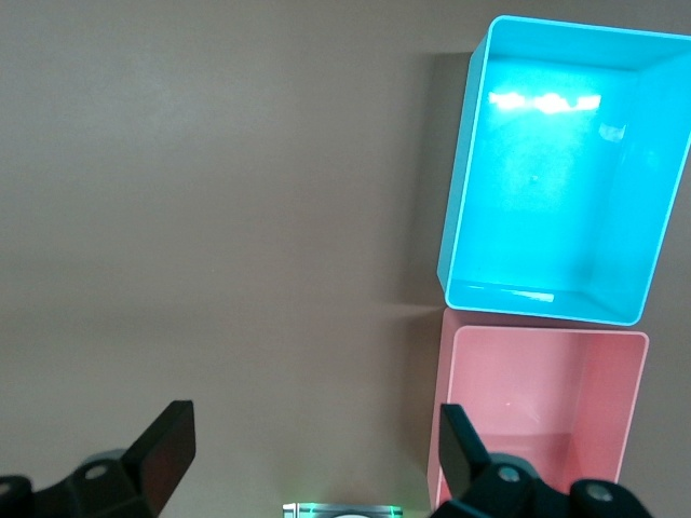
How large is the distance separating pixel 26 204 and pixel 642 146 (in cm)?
77.8

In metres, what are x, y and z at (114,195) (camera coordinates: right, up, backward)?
(-0.305, 0.085, -0.542)

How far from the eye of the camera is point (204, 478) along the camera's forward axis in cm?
64.9

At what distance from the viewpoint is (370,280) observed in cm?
56.8

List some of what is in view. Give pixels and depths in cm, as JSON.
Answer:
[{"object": "pink bin", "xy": [529, 394], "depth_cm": 61.8}]

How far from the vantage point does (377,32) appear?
0.49m

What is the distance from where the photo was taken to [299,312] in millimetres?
580

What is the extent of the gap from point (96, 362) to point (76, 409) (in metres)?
0.09

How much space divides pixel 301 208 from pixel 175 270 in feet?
0.63

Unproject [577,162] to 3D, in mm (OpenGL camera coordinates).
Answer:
(295, 127, -534)

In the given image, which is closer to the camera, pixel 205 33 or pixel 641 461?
pixel 205 33

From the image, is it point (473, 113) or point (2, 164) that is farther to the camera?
point (2, 164)

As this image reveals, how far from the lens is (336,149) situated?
1.728 ft

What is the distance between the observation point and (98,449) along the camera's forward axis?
639 millimetres

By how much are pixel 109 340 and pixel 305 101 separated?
0.43m

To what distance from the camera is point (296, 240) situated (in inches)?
21.85

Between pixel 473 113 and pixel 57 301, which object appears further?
pixel 57 301

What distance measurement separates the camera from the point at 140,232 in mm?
554
